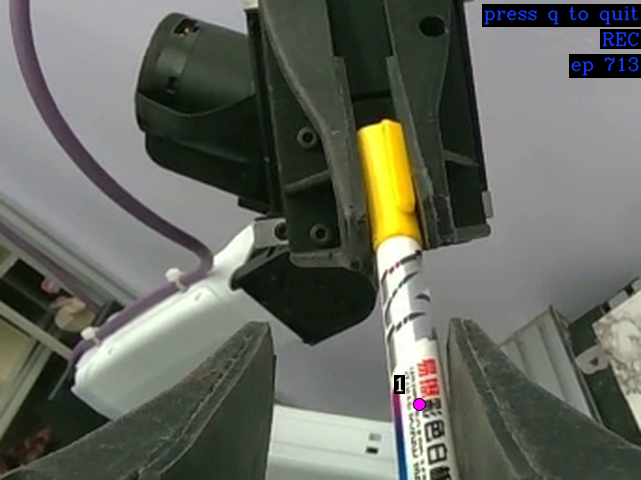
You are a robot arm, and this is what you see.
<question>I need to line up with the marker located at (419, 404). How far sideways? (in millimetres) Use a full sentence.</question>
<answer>I need to move sideways to line up with the marker located at (419, 404), and the move is 11 millimetres right.</answer>
